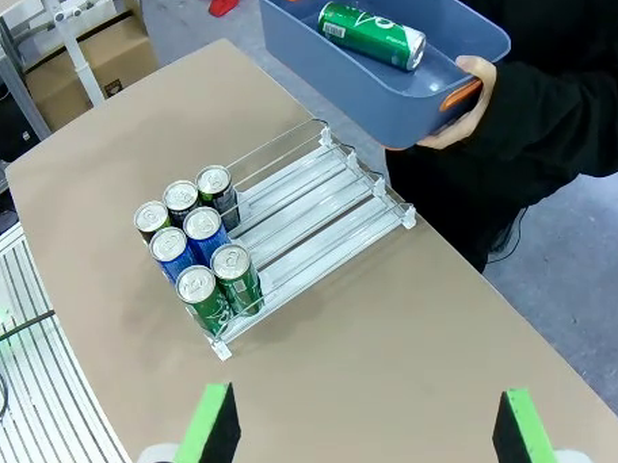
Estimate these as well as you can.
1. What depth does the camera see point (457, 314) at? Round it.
28 inches
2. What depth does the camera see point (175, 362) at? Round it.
27 inches
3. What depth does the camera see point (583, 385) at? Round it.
24 inches
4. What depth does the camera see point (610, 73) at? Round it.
21 inches
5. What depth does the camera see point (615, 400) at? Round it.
55 inches
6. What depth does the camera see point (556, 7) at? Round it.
20 inches
